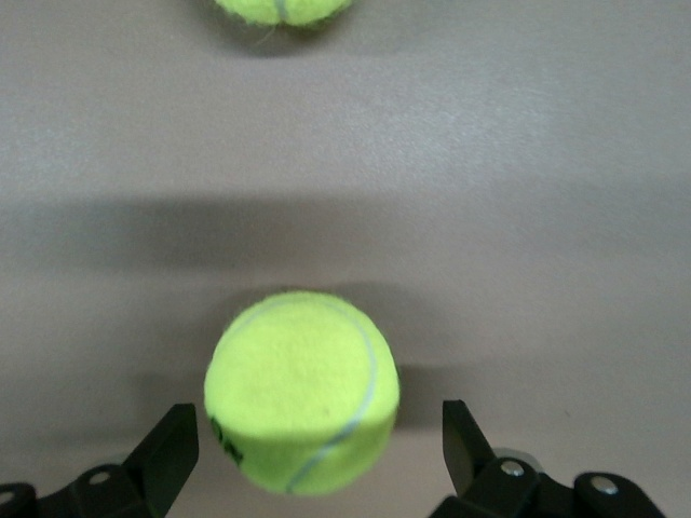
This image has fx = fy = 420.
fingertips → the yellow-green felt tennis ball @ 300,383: 2 inches.
